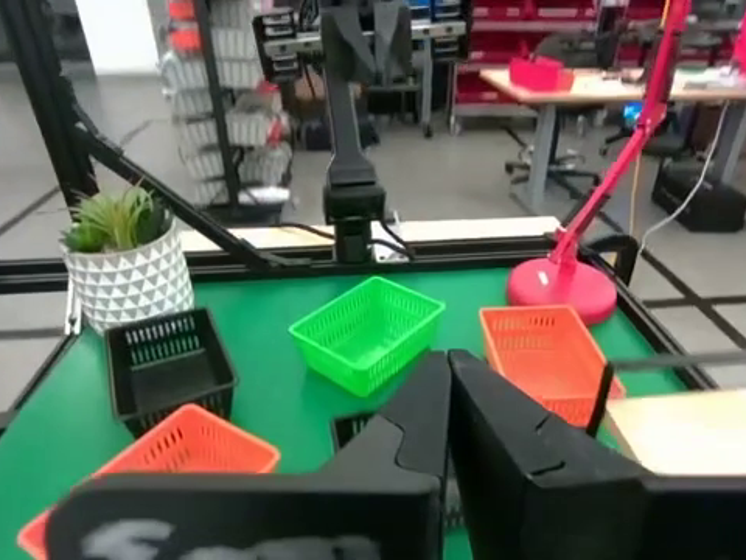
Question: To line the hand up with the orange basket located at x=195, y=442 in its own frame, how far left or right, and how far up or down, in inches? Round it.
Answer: Left by 8 in; down by 9 in

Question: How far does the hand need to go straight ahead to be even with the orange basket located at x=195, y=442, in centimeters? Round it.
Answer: 28 cm

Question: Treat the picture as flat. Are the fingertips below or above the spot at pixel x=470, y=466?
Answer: Above

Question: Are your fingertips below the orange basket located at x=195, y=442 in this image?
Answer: No

